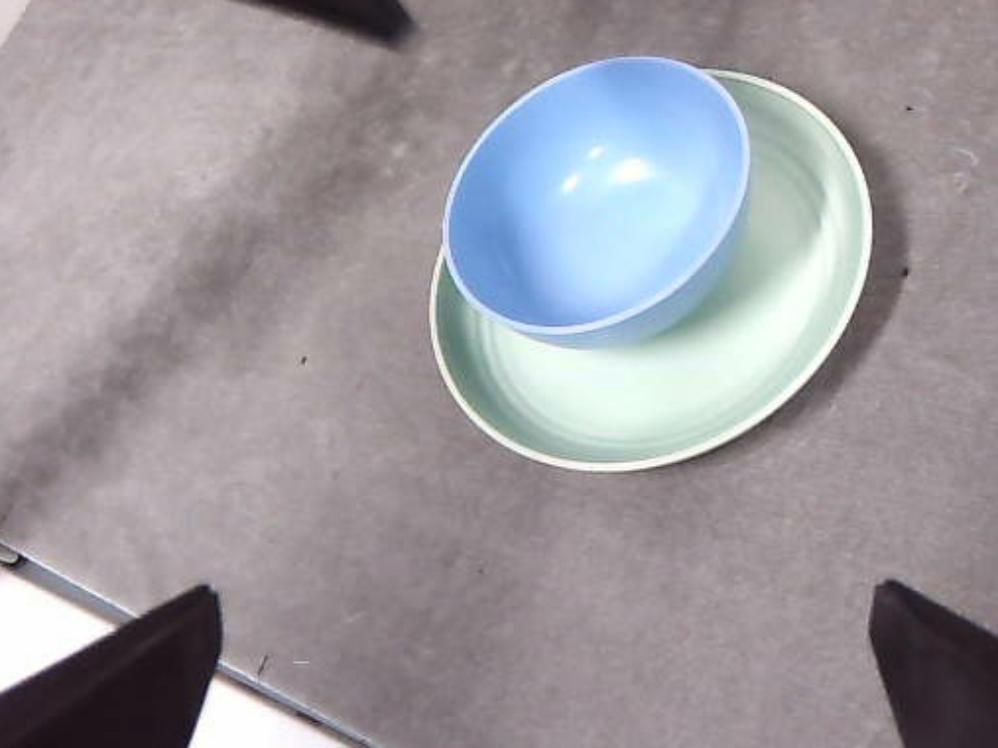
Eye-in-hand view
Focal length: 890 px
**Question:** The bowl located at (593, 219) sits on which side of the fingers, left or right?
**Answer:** Right

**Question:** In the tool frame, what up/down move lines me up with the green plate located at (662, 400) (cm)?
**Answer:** Down: 6.5 cm

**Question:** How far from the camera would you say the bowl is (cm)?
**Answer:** About 42.7 cm

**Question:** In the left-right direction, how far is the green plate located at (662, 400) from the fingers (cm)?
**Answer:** Right: 4.9 cm

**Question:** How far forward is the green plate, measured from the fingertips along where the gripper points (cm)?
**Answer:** About 24.6 cm

